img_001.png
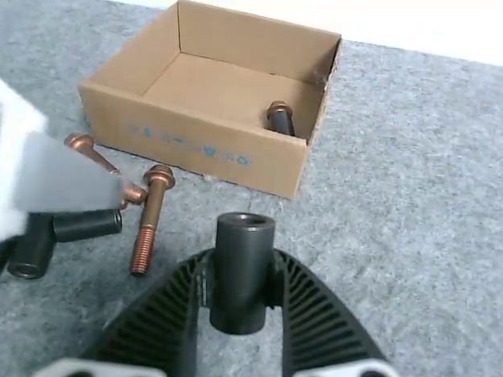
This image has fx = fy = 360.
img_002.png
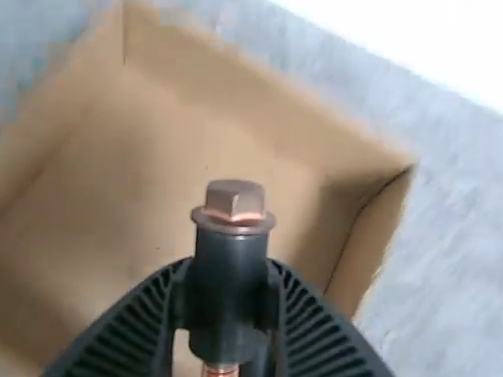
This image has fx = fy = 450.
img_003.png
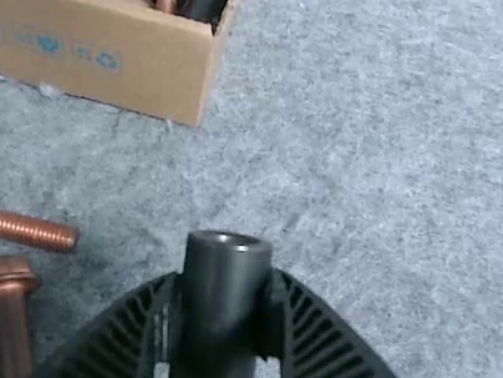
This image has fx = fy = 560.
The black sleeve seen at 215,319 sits 12.2 centimetres from the camera.
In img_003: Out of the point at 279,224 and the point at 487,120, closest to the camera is the point at 279,224.
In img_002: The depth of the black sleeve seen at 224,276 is 11.3 centimetres.
